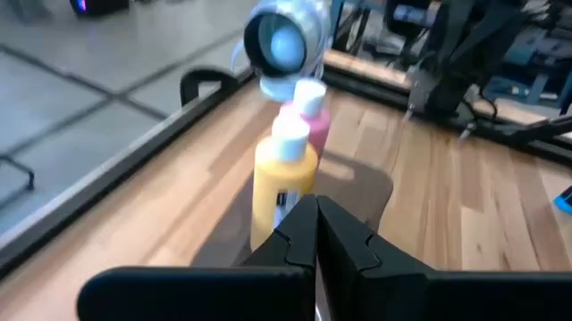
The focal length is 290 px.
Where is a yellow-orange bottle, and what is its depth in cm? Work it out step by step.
Pixel: (287, 156)
Edge pixels: (254, 181), (312, 184)
Size in the image = sqrt((312 - 254)**2 + (184 - 181)**2) = 58 px
Actual size ~ 4.6 cm
Distance = focal length * actual size / size in the image = 290 * 4.6 / 58 = 23.0 cm
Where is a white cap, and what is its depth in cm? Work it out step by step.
Pixel: (290, 128)
Edge pixels: (290, 114), (290, 161)
Size in the image = 161 - 114 = 47 px
Actual size ~ 3.6 cm
Distance = focal length * actual size / size in the image = 290 * 3.6 / 47 = 22.2 cm
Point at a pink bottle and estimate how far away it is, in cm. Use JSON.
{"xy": [307, 105], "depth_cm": 25.2}
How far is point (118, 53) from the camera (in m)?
2.478
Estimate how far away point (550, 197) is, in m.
0.452
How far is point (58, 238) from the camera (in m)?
0.296
